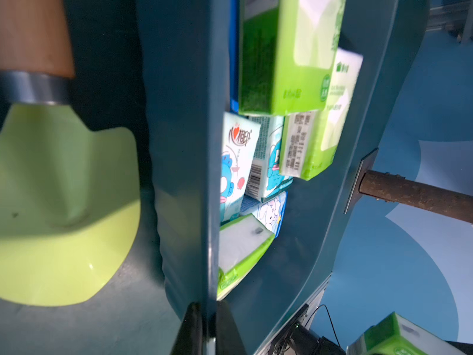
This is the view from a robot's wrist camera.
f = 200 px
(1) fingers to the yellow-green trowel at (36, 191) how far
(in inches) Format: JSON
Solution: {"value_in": 3.5}
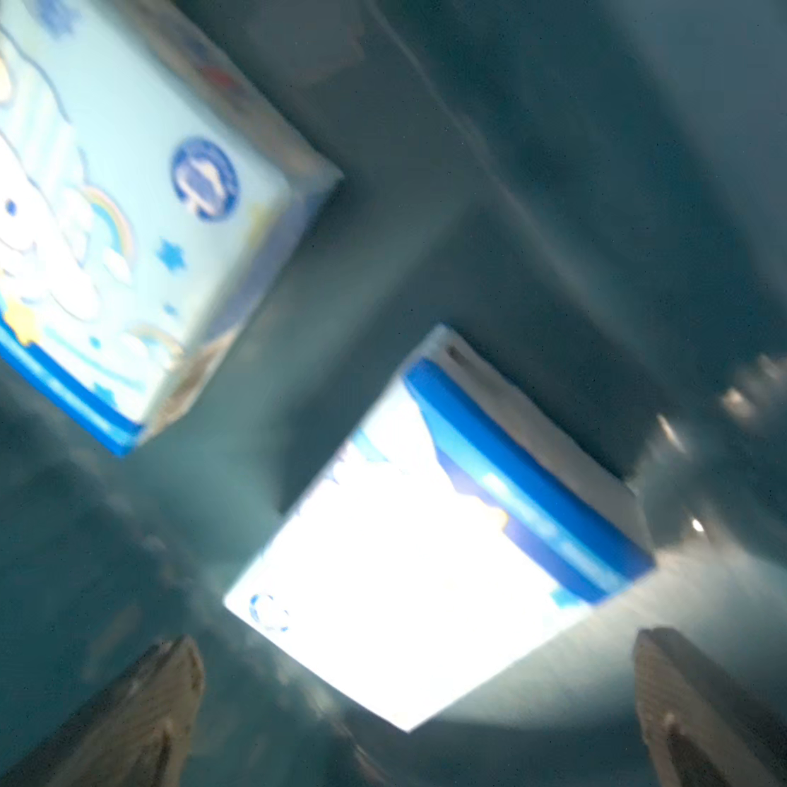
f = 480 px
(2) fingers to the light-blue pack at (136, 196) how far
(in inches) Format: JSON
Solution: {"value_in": 4.0}
